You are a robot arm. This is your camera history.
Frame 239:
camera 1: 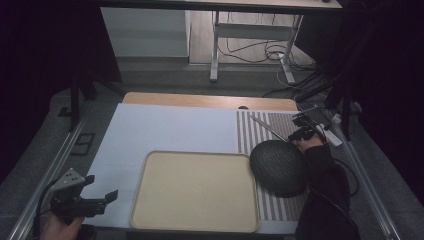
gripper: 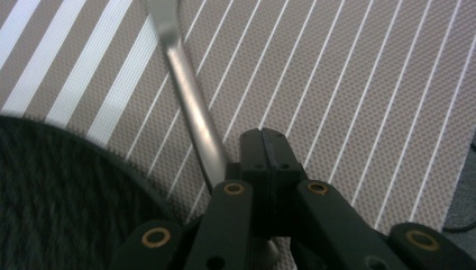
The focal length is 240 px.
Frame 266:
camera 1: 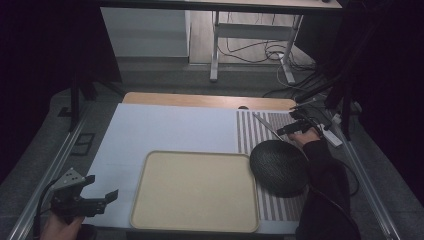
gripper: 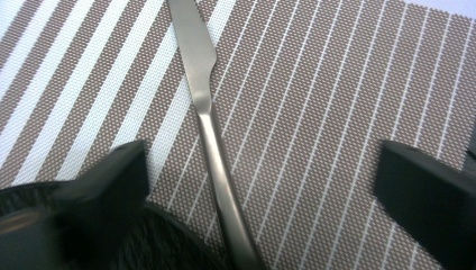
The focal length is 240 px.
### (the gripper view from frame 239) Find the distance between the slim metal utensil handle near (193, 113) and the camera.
That's 11.3 cm.

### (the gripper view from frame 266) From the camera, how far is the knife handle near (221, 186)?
Maybe 13.3 cm.

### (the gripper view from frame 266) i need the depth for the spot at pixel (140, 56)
15.1 cm from the camera.

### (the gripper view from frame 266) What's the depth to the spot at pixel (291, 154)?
Looks like 13.6 cm.

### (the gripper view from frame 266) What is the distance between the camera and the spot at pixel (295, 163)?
Depth: 13.5 cm.

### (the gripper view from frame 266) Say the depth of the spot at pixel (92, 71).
It's 15.1 cm away.

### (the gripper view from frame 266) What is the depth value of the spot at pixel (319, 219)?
13.0 cm or so.

